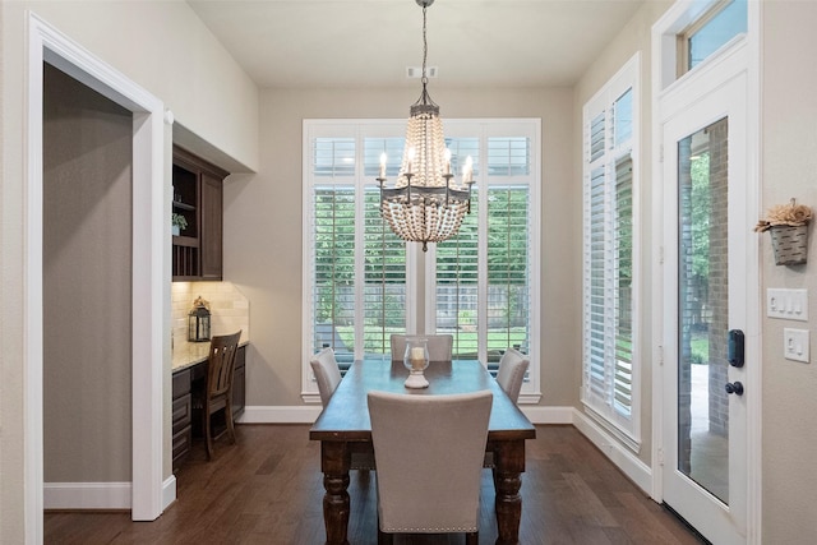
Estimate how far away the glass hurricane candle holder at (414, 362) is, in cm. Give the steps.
Edge pixels: (416, 336), (416, 389)
True size: about 29.7 cm
Size in pixels = 389 - 336 = 53 px
Focal length: about 530 px
Distance = focal length * true size / size in pixels = 530 * 29.7 / 53 = 297.0 cm
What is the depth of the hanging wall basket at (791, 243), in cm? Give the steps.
Edge pixels: (789, 225), (789, 266)
True size: about 15.5 cm
Size in pixels = 266 - 225 = 41 px
Distance = focal length * true size / size in pixels = 530 * 15.5 / 41 = 200.4 cm
